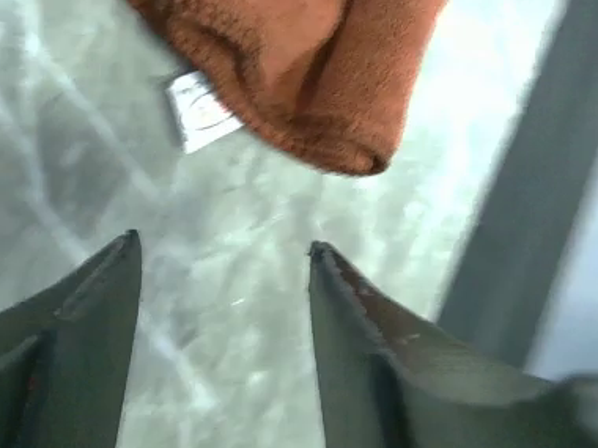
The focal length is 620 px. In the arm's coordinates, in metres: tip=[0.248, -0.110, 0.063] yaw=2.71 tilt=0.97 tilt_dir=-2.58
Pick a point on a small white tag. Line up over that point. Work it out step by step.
Small white tag: pixel (202, 110)
Where the gripper would land: (117, 217)
Gap right in the image: about 0.030 m
Gap up in the image: about 0.034 m
Image right, in the arm's axes = (cos(yaw), sin(yaw)) = (cos(2.71), sin(2.71)) = (-0.908, 0.418)
Image up, in the arm's axes = (-sin(yaw), cos(yaw)) = (-0.418, -0.908)
Move = gap right * image right + gap up * image up = 0.030 * (-0.908, 0.418) + 0.034 * (-0.418, -0.908) = (-0.041, -0.018) m
New position = tip + move = (0.248, -0.110) + (-0.041, -0.018) = (0.207, -0.128) m
Distance to move = sqrt((-0.041)^2 + (-0.018)^2) = 0.045 m
Already lined up (within 0.02 m)? 0.045 >= 0.02, so no
